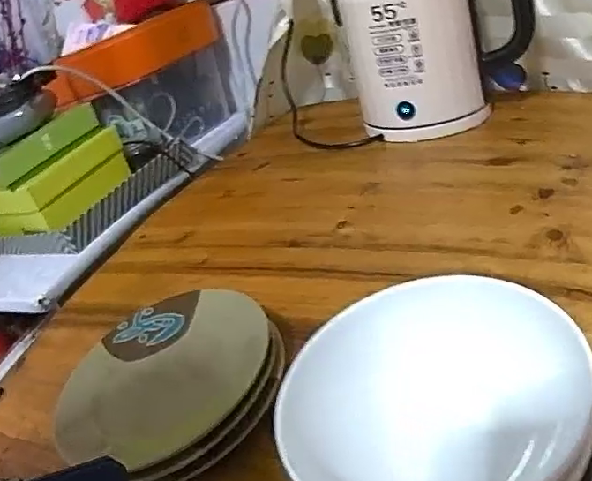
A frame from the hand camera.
### Of the spot at pixel (197, 171) and the spot at pixel (399, 383), is the latter farther from the camera?
no

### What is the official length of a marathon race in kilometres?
42.195 kilometres

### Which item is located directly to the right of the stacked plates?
The white bowl.

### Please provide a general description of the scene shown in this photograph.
The photograph shows a wooden table holding a stack of olive-coloured plates, a glossy white bowl and a white electric kettle with a black handle. To the left is a cluttered area containing green boxes, loose cables and a clear container with an orange lid.

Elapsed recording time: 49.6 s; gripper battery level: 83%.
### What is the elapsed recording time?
49.6 s

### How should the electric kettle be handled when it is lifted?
Grasp it firmly by its handle and keep it upright, as its contents may be hot.

### distance from camera to the white electric kettle located at (421, 53)?
20.6 inches

